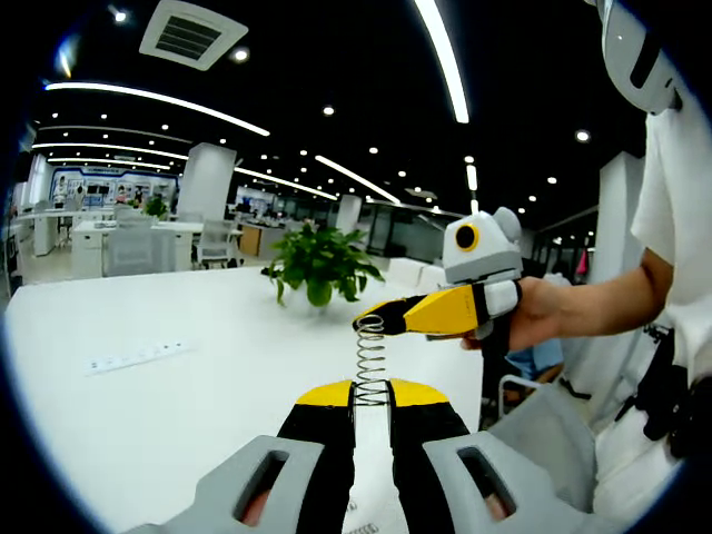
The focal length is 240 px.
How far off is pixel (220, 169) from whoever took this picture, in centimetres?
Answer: I'd estimate 456.6 cm.
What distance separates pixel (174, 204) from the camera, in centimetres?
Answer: The camera is 417.7 cm from pixel (174, 204).
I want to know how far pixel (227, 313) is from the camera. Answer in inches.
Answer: Approximately 24.1 in.
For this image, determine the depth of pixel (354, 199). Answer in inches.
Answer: About 221.7 in.
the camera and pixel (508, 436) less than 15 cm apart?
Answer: no
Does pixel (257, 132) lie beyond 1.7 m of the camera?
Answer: yes
